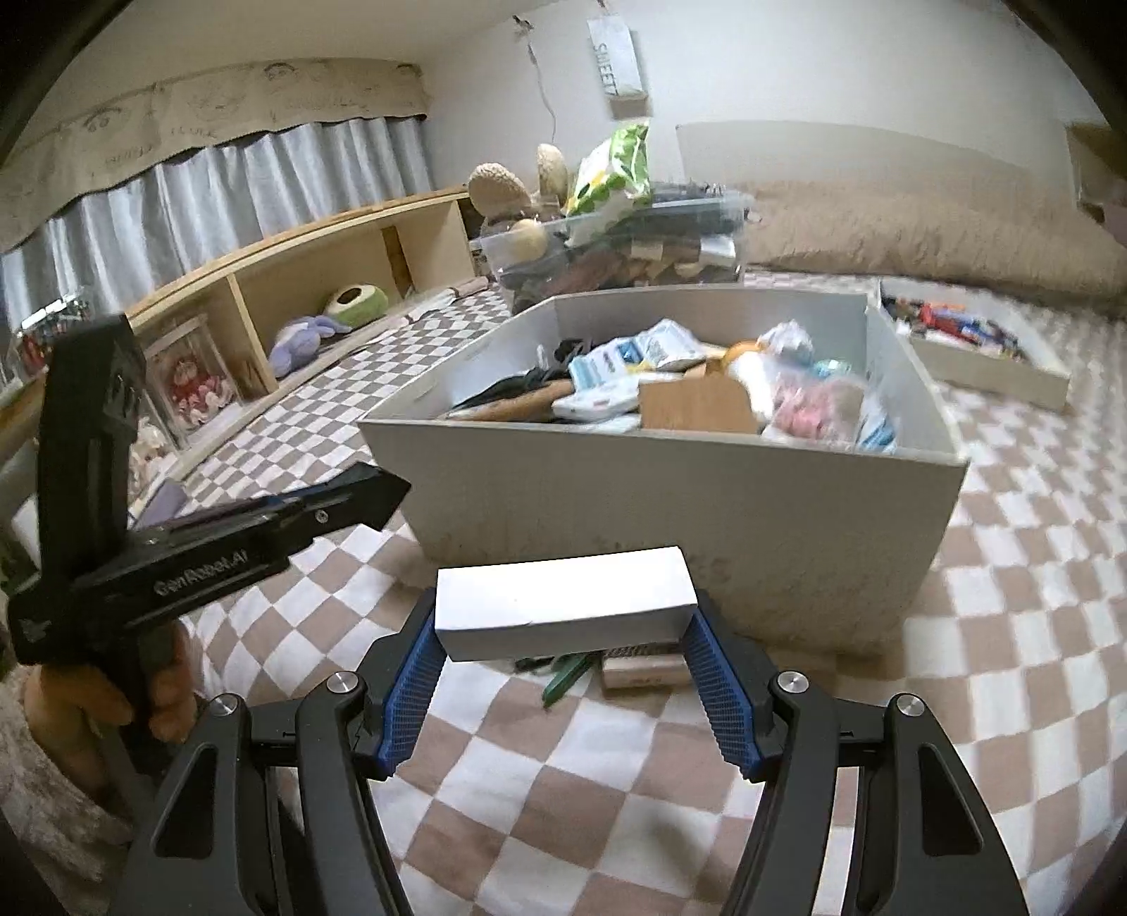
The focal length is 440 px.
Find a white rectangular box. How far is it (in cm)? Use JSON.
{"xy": [564, 612], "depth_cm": 9.8}
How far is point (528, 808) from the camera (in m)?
0.144
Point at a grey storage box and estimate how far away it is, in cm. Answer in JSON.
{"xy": [677, 506], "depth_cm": 16.5}
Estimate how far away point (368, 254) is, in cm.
103.9
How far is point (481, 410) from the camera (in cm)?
24.1
